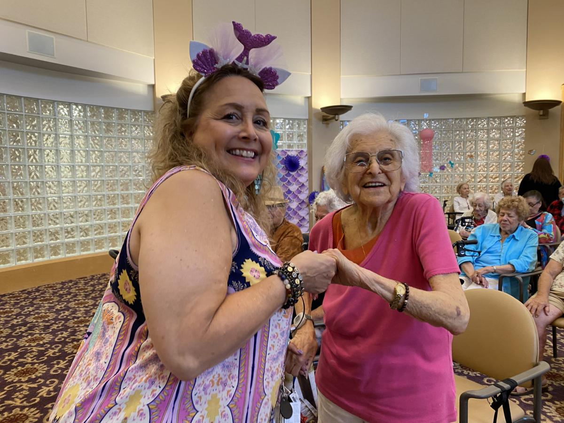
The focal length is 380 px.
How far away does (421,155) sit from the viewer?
8211 millimetres

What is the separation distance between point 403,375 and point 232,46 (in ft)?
3.49

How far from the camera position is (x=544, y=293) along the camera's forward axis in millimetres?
2857

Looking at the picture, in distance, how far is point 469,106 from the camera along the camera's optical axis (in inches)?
316

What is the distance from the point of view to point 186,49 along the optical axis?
258 inches

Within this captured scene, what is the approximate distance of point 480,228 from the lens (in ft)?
12.4

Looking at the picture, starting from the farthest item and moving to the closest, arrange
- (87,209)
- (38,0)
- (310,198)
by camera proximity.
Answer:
(310,198)
(87,209)
(38,0)

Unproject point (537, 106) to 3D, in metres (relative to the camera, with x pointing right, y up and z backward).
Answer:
(4.84, 1.99, -7.18)

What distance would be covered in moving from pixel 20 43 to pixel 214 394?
575 cm

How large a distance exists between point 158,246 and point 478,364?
5.63ft

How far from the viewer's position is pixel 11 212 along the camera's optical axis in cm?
526

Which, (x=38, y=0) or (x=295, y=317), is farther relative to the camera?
(x=38, y=0)

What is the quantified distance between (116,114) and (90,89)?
1.71ft

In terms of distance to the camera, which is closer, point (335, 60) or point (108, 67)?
point (108, 67)

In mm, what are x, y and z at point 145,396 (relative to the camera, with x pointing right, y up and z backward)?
(-262, -357, -729)

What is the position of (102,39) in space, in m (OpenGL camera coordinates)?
(-2.69, 2.59, -5.69)

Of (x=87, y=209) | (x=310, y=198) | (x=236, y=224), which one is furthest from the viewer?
(x=310, y=198)

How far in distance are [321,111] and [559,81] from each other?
4589mm

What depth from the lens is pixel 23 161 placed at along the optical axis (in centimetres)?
534

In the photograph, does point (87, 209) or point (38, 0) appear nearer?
point (38, 0)

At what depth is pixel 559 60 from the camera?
727 centimetres

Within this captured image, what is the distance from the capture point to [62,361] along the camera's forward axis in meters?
3.19

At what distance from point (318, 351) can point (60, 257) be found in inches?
200
